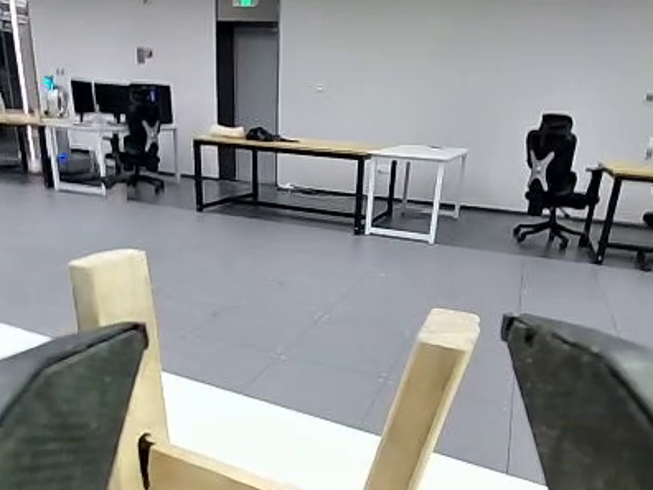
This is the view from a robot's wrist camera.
The estimated depth of the point at (x=322, y=466) from the camera is 419 mm.
The estimated depth of the point at (x=66, y=342) from the camera is 77 mm.
The estimated depth of the point at (x=528, y=489) from the camera is 384 mm.
The estimated depth of the point at (x=549, y=370) from the camera is 81 mm.
The estimated depth of the point at (x=269, y=436) from the camera is 455 mm.
